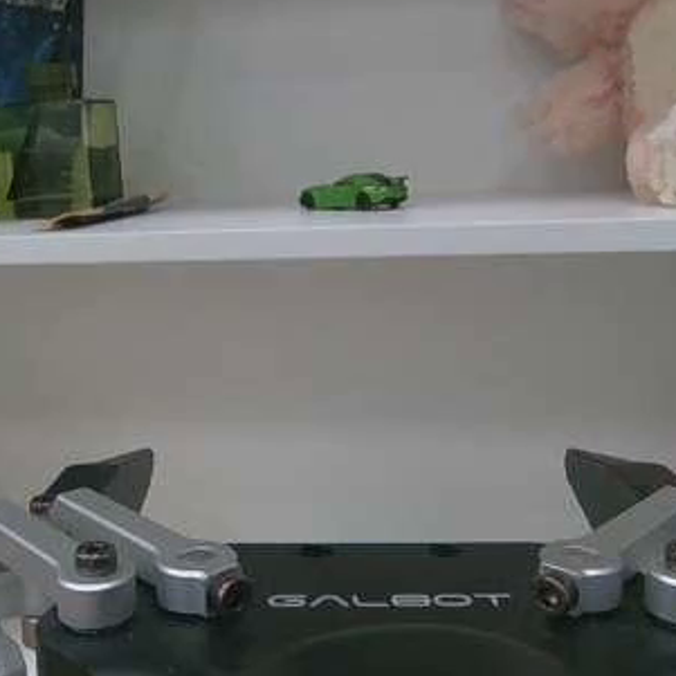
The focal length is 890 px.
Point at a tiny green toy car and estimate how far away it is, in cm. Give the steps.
Location: (360, 189)
Opposite edges: (302, 192), (407, 192)
Apparent size = 407 - 302 = 105 px
True size ~ 7.7 cm
Distance = focal length * true size / apparent size = 890 * 7.7 / 105 = 65.3 cm
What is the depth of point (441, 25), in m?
0.718
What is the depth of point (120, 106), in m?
0.789
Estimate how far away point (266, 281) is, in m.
0.785
